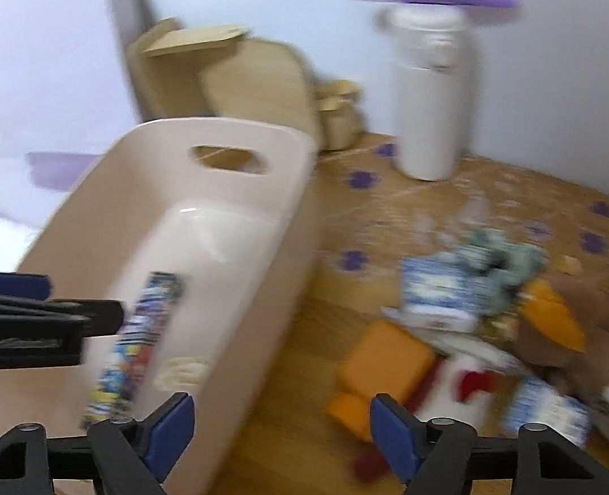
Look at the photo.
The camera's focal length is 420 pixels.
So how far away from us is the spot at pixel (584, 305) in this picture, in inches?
9.2 inches.
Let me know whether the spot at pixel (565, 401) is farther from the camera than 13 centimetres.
Yes.
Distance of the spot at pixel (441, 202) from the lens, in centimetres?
38.8 centimetres.
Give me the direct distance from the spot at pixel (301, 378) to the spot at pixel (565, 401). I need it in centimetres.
19.8 centimetres.
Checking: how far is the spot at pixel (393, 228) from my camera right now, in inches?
14.8 inches.
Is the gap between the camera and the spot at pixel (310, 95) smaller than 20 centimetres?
No.
